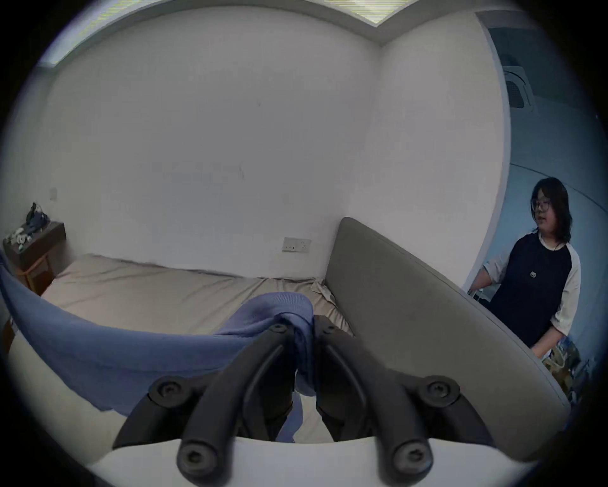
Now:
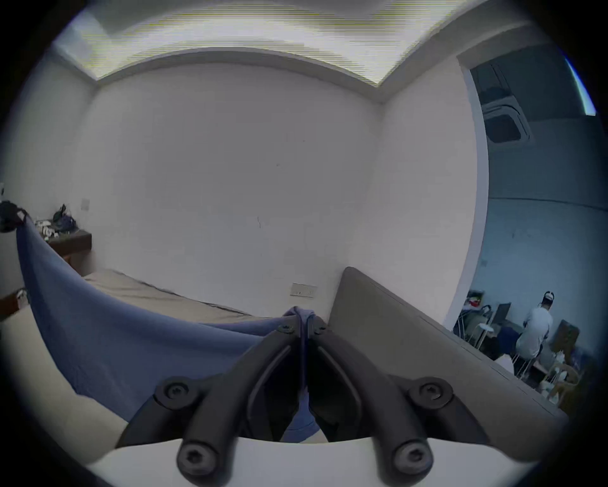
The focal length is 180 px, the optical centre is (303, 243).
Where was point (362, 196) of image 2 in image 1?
[359, 140]
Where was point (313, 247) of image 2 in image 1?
[305, 197]
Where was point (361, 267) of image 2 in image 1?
[361, 218]
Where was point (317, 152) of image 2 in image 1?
[307, 90]
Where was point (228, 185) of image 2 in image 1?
[202, 133]
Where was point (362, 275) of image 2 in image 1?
[363, 228]
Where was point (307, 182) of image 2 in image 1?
[296, 123]
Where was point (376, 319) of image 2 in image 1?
[384, 278]
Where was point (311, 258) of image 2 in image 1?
[303, 209]
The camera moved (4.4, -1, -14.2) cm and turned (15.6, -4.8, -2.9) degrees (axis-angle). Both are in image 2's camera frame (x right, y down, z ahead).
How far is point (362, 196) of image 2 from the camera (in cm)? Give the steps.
Match in image 1: (359, 140)
Lens distortion: too large to triangulate
Depth: about 121.4 cm
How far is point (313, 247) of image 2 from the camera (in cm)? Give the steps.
Match in image 1: (305, 197)
Lens distortion: small
Without the rotation = (305, 197) rotated by (-15.6, 4.8, 2.9) degrees = (321, 247)
Parallax in x = 321 - 313 = 8 px, too small to triangulate
Depth: about 121.2 cm
